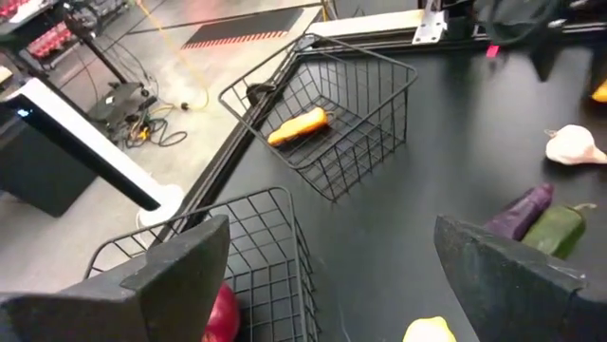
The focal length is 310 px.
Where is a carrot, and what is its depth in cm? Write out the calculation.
Pixel: (296, 125)
Edge pixels: (268, 140), (326, 114)
Size in the image = sqrt((326 - 268)^2 + (140 - 114)^2) = 64 px
Actual size: about 11.9 cm
Depth = focal length * actual size / size in the image = 310 * 11.9 / 64 = 57.6 cm
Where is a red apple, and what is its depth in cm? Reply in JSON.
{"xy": [223, 313], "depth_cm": 35.7}
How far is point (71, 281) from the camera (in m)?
1.836
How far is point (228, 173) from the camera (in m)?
0.603
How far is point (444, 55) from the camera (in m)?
0.600
